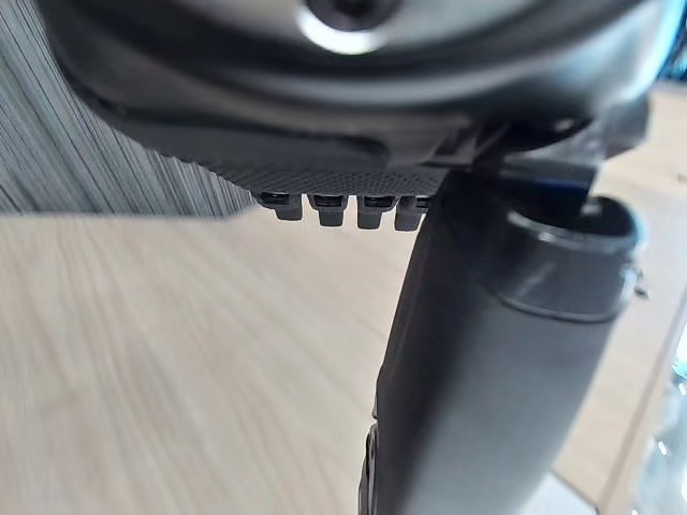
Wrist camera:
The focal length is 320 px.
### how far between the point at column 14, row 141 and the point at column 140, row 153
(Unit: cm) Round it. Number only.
17

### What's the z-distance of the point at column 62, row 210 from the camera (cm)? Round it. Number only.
54

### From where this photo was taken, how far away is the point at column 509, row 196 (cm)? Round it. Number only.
5

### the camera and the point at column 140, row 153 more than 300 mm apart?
yep

